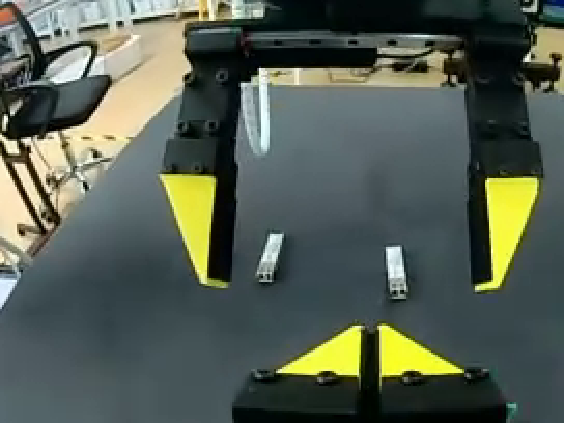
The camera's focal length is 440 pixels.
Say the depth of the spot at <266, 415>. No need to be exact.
7 centimetres
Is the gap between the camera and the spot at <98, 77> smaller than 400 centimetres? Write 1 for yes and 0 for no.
1
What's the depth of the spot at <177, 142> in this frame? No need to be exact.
15 centimetres
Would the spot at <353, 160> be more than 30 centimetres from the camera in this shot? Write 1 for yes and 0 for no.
1
